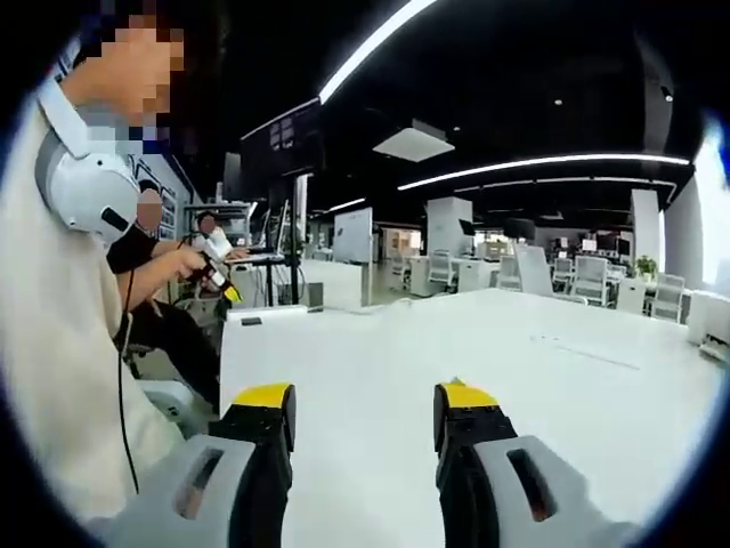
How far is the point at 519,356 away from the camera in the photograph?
0.36m

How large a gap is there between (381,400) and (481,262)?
11.939 feet

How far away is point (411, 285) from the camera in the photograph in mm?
4541

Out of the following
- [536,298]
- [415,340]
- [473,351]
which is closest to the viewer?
[473,351]

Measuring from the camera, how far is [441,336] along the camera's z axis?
48.7 centimetres

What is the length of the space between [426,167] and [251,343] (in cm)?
502.3

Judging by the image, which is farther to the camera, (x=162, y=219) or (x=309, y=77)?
(x=162, y=219)

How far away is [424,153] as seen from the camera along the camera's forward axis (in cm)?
332.8

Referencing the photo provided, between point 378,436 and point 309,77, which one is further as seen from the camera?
point 309,77

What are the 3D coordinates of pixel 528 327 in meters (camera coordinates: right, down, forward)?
(0.431, 0.129, 0.515)

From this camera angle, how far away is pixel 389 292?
4731 mm

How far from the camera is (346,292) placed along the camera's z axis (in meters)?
2.23

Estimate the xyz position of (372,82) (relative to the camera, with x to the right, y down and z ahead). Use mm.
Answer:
(89, -2207, 2058)

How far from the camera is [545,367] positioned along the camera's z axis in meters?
0.30

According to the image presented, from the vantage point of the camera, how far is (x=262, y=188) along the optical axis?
1.14 m

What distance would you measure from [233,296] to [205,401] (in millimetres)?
1113

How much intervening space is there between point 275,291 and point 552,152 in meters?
4.54
